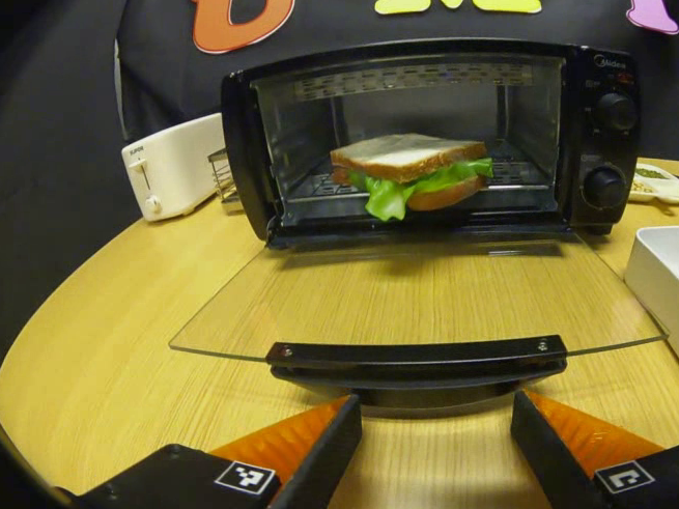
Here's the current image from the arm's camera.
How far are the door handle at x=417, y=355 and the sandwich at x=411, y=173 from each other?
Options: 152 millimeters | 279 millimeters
152 millimeters
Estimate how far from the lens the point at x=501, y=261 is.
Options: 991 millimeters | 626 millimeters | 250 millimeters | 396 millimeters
250 millimeters
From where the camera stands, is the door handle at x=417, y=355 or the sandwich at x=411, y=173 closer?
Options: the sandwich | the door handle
the door handle
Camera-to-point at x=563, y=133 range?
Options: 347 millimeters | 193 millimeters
193 millimeters
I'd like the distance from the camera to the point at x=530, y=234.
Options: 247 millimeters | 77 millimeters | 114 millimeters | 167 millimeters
247 millimeters
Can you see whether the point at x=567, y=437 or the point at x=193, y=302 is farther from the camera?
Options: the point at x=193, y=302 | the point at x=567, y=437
the point at x=193, y=302
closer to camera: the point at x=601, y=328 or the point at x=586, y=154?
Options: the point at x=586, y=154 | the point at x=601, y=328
the point at x=601, y=328
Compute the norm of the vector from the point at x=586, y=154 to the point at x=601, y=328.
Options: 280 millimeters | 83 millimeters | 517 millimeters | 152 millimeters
152 millimeters
